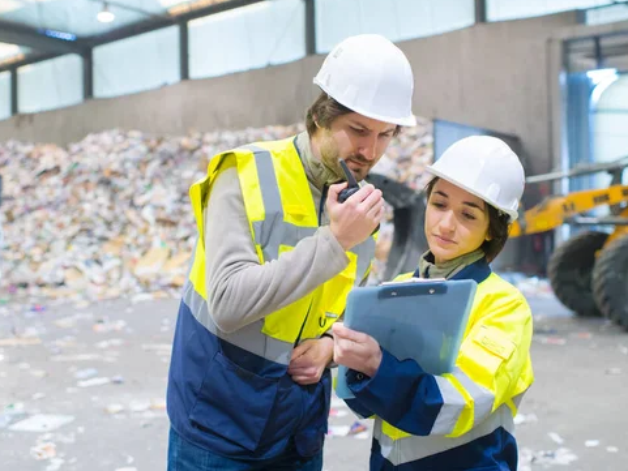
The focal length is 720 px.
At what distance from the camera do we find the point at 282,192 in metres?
1.66

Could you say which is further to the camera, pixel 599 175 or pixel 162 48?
pixel 162 48

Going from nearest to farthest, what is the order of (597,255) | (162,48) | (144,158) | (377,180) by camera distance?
1. (377,180)
2. (597,255)
3. (144,158)
4. (162,48)

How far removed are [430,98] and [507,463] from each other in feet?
46.2

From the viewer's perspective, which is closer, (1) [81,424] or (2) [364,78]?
(2) [364,78]

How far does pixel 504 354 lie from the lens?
1.57m

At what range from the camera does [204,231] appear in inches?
67.8

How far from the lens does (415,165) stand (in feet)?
45.2

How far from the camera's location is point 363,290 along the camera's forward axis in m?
1.41

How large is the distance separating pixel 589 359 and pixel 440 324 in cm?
585

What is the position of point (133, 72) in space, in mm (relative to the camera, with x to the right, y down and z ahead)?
(-5407, -4898, 21307)

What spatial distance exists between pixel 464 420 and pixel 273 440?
458 mm

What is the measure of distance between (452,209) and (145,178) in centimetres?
1456

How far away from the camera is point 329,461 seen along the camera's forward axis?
164 inches

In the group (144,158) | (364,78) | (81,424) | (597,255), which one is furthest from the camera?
(144,158)

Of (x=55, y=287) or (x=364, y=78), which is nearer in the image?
(x=364, y=78)

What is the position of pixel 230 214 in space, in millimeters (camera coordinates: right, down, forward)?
(-187, -47, 1595)

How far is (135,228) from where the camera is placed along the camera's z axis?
14546 mm

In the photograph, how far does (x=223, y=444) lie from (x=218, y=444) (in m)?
0.01

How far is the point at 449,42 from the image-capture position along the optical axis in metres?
14.8

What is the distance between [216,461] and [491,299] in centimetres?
74

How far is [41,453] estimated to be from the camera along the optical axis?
4259mm

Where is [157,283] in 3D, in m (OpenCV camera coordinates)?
(-2.71, 0.83, 12.31)
